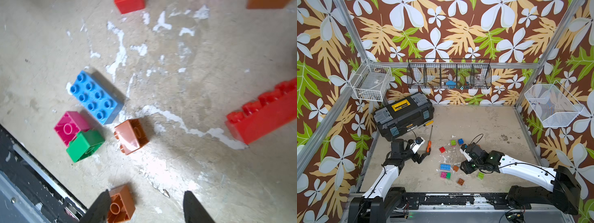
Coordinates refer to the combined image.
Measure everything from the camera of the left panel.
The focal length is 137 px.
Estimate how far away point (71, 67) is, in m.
0.198
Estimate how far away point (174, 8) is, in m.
0.156
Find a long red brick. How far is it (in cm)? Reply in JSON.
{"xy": [278, 112], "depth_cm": 10.9}
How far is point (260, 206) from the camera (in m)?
0.143
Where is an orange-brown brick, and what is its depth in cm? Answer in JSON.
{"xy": [120, 207], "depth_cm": 16.4}
